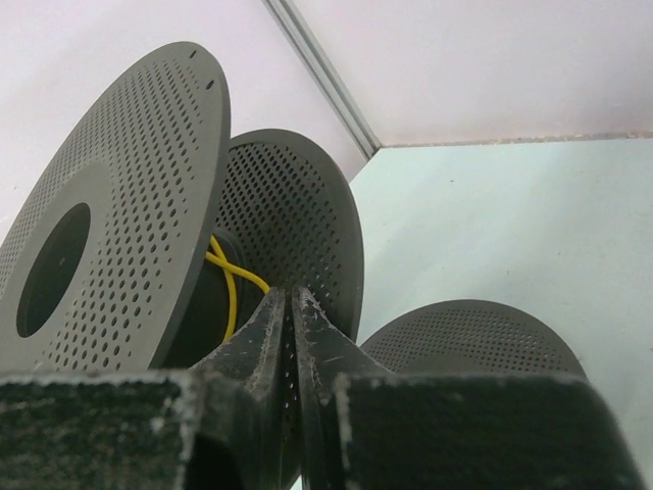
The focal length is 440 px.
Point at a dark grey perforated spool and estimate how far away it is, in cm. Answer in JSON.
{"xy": [465, 336], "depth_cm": 34.9}
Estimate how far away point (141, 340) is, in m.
0.101
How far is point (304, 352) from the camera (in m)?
0.090
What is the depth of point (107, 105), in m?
0.198
